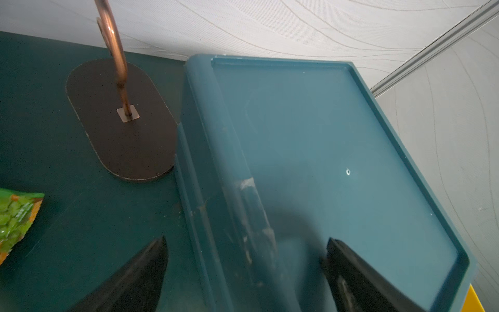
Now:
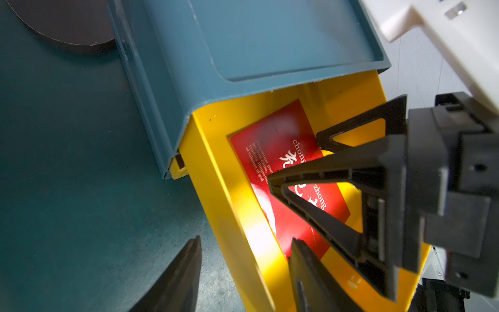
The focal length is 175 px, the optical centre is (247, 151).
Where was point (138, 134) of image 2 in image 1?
[186, 261]
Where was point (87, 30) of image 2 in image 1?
[151, 163]
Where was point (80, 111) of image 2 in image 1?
[138, 244]
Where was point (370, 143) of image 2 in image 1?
moved
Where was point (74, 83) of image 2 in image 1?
[135, 214]
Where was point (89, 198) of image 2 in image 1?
out of view
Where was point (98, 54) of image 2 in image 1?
[156, 180]
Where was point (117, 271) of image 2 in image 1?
out of view
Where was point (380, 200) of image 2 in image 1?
moved
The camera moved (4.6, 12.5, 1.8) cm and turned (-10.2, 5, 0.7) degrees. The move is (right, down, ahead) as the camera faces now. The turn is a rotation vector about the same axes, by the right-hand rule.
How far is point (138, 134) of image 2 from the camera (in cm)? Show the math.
Match in image 1: (186, 261)
Lens distortion: small, but non-square pixels can throw off triangulation
Depth ≈ 24.6 cm
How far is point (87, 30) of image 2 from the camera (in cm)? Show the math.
Match in image 1: (151, 163)
Lens distortion: small, but non-square pixels can throw off triangulation
Depth ≈ 23.4 cm
